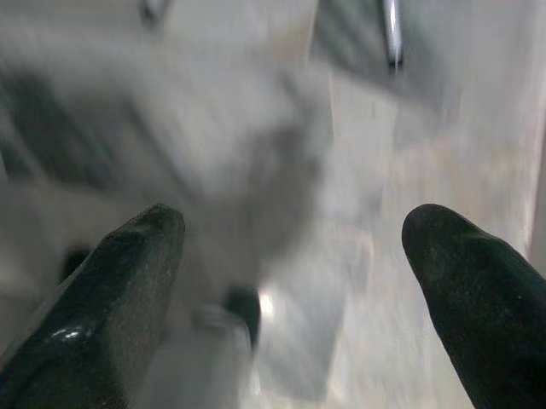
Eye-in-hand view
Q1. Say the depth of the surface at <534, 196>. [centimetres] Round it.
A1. 66 cm

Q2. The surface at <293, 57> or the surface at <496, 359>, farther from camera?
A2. The surface at <293, 57>

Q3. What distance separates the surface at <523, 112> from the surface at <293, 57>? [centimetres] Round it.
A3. 46 cm

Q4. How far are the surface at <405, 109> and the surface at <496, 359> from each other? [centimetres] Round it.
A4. 68 cm

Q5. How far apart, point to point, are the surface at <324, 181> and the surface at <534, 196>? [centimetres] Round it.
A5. 41 cm

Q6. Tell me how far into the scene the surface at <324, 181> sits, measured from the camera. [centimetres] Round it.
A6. 65 cm

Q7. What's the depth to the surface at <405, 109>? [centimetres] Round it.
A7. 67 cm

